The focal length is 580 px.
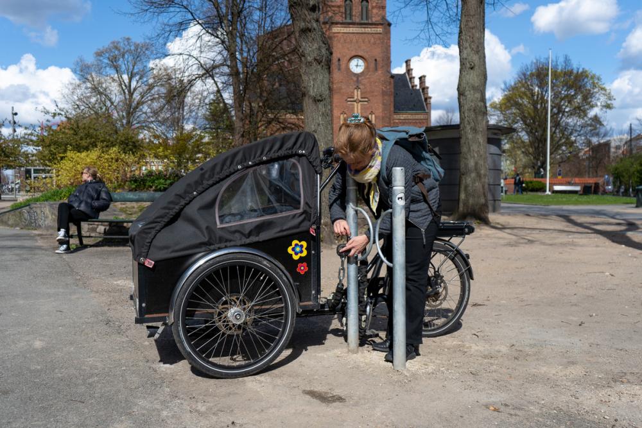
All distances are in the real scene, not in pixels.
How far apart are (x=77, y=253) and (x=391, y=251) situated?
24.0ft

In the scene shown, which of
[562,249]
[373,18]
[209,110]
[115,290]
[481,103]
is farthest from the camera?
[373,18]

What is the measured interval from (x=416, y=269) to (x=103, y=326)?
2.93 metres

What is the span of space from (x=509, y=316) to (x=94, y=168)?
7666 mm

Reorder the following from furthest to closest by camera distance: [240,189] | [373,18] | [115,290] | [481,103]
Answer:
[373,18] > [481,103] > [115,290] > [240,189]

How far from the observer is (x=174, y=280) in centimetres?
387

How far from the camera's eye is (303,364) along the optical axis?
13.6ft

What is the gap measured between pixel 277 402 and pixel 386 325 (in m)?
1.91

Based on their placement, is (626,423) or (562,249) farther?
(562,249)

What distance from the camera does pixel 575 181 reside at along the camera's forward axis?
64.4 m

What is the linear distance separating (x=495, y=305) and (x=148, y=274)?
3.73 m

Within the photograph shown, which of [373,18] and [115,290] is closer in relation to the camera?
[115,290]

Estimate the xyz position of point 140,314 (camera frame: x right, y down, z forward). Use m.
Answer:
(-1.19, 0.66, 3.83)

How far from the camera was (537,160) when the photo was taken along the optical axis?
6334 centimetres

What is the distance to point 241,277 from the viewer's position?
396 cm

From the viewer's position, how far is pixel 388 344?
4.39 metres

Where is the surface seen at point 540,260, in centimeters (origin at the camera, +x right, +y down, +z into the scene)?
(327, 70, 866)

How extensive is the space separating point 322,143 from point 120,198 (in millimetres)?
5493

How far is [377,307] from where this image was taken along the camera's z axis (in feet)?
15.2

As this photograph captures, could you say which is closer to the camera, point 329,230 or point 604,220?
point 329,230

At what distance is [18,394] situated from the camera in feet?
11.6

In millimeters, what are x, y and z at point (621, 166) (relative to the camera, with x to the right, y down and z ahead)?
(22925, -3629, 44344)

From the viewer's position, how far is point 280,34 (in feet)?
75.6
